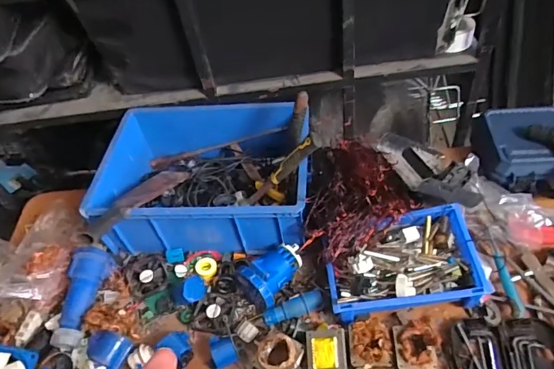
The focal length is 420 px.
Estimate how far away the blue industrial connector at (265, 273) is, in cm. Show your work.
Edge pixels: (243, 293), (301, 258)
Physical span ≈ 14.5 cm
Span in the image = √((301 - 243)² + (293 - 258)²) = 68 px
Distance = focal length × physical span / span in the image = 420 × 14.5 / 68 = 89.6 cm
